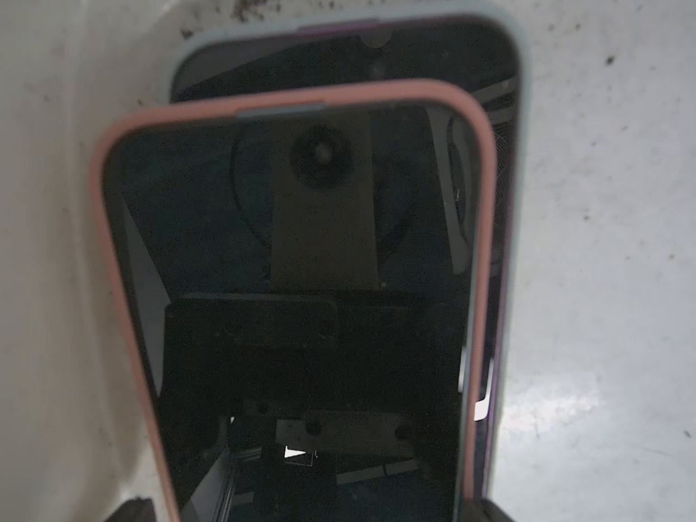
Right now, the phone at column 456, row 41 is 104 millimetres from the gripper tips.
